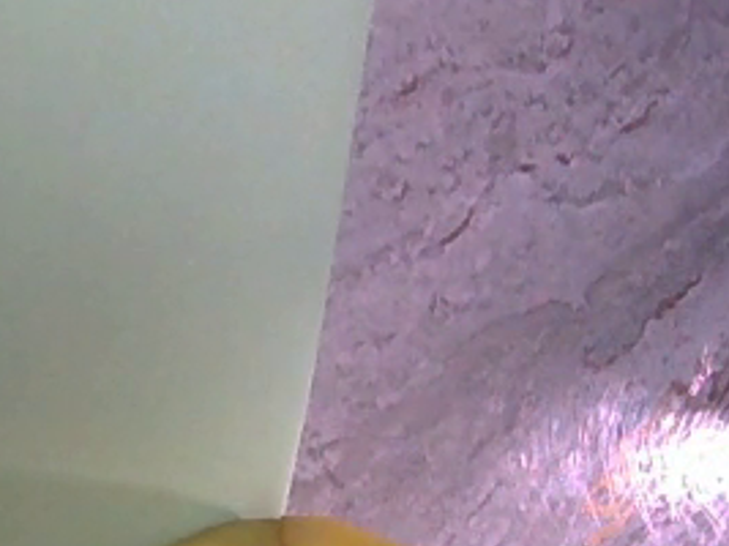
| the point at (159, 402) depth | 8 cm. |
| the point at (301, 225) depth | 9 cm. |
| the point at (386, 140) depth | 10 cm. |
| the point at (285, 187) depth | 9 cm. |
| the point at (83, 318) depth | 8 cm. |
